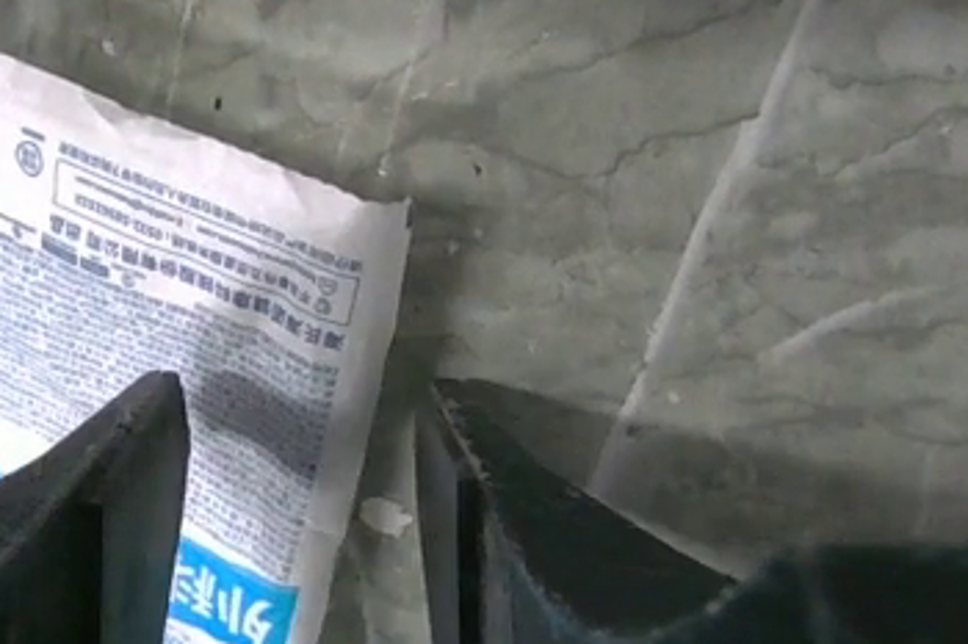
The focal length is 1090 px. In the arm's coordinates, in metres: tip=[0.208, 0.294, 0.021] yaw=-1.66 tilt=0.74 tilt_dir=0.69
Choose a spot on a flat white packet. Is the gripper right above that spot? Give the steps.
Flat white packet: at (131, 360)
Where the gripper would land: (321, 391)
Error right in the picture ≈ -0.027 m
Error up in the picture ≈ 0.001 m
Picture right, in the arm's axes = (cos(yaw), sin(yaw)) = (cos(-1.66), sin(-1.66)) = (-0.089, -0.996)
Picture up, in the arm's axes = (-sin(yaw), cos(yaw)) = (0.996, -0.089)
Move = error right · picture right + error up · picture up = -0.027 · (-0.089, -0.996) + 0.001 · (0.996, -0.089) = (0.003, 0.027) m
New position = tip + move = (0.208, 0.294) + (0.003, 0.027) = (0.211, 0.321) m
Distance to move = √(0.003² + 0.027²) = 0.027 m
Lined up (within 0.02 m)? 0.027 ≥ 0.02, so no
